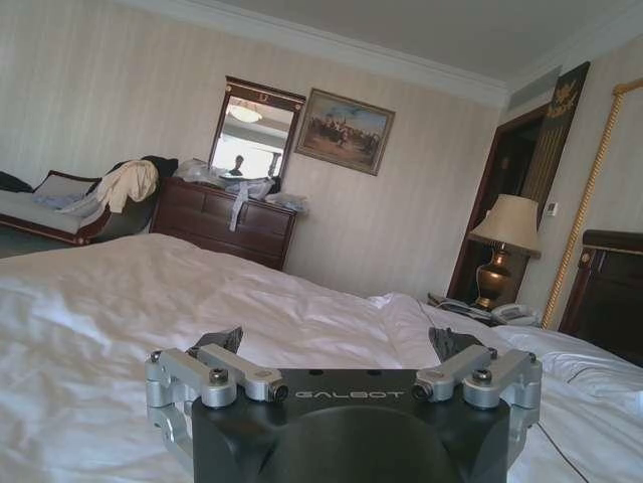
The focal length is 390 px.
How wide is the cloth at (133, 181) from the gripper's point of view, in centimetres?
29.2 cm
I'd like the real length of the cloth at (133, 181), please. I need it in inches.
18.8 in
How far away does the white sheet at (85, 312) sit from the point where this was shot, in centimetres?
78.1 cm
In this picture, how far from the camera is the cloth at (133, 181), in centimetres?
298.1 cm
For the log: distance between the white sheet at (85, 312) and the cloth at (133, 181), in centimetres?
246.8 cm
